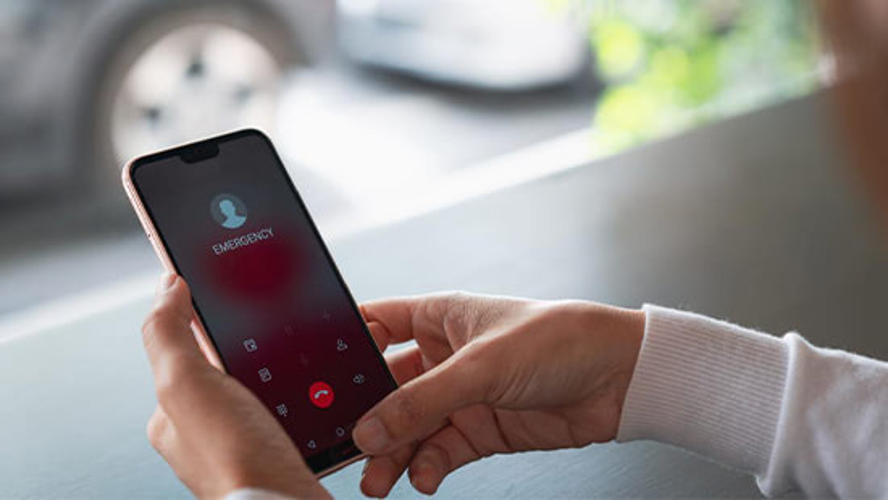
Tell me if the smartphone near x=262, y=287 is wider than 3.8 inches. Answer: nope
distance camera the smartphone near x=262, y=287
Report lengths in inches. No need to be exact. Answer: Estimated at 23 inches.
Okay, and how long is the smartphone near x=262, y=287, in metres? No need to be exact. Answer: Somewhere around 0.13 metres.
